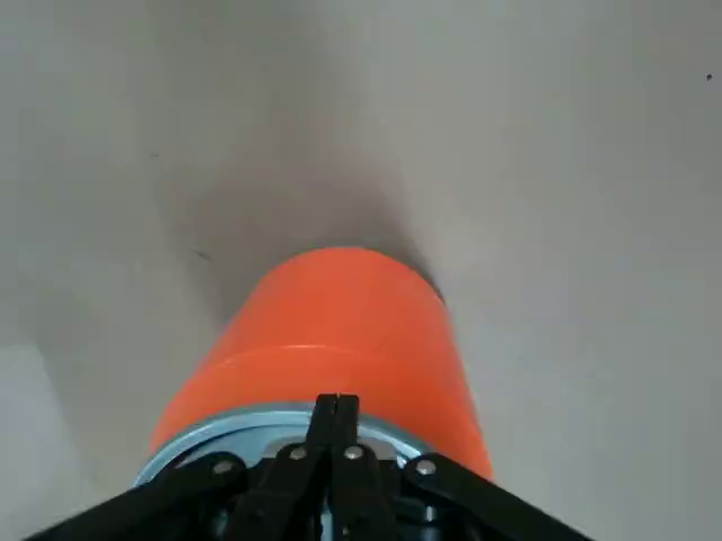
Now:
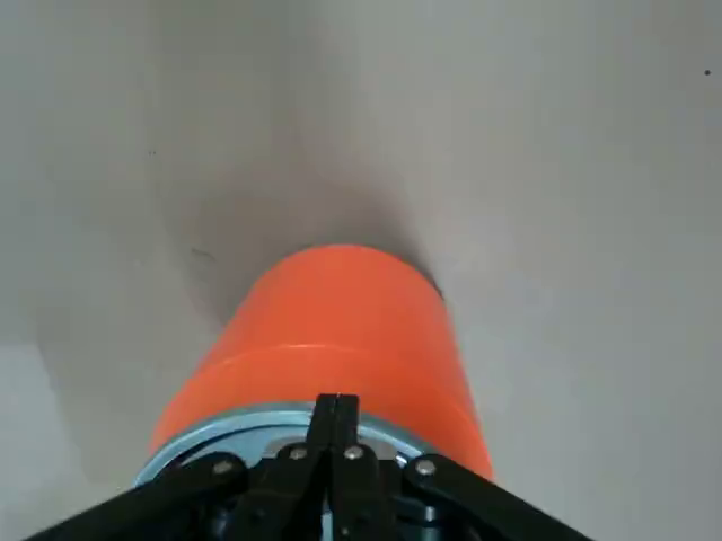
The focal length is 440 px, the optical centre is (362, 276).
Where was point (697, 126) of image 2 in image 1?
[695, 128]
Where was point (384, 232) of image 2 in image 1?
[383, 233]
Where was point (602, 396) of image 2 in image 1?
[601, 396]
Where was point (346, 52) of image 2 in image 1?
[345, 53]
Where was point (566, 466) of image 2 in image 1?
[564, 465]
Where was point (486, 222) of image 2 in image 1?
[485, 223]
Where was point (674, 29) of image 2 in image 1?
[672, 31]
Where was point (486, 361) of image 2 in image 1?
[485, 361]
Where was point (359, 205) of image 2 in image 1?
[358, 206]
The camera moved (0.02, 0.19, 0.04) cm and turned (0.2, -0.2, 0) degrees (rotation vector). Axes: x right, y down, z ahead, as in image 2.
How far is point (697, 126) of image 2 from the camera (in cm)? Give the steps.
Match in image 1: (695, 128)
Lens distortion: small
With the camera's turn undone = (695, 128) rotated by (-0.2, 0.2, 0) degrees = (697, 129)
Disparity in y = 129 − 126 = 3 px, too small to triangulate
Depth by eye ≈ 30.8 cm
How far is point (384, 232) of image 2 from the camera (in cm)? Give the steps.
Match in image 1: (383, 233)
Lens distortion: small
With the camera's turn undone = (383, 233) rotated by (-0.2, 0.2, 0) degrees = (385, 235)
Disparity in y = 235 − 232 = 3 px, too small to triangulate
Depth by eye ≈ 34.3 cm
